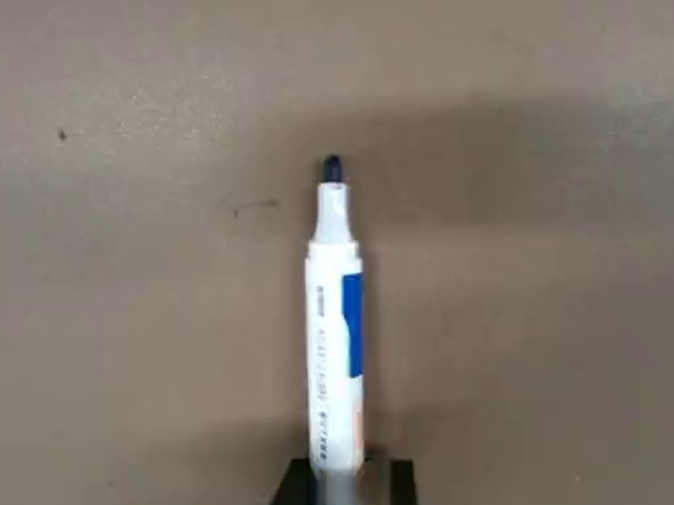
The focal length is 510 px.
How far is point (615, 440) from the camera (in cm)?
16.2
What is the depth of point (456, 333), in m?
0.150
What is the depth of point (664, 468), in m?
0.165
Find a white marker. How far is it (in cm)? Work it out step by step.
Position in the image: (335, 382)
Edge pixels: (307, 389), (362, 388)
Apparent size = sqrt((362 - 307)**2 + (389 - 388)**2) = 55 px
True size ~ 1.5 cm
Depth = focal length * true size / apparent size = 510 * 1.5 / 55 = 13.9 cm
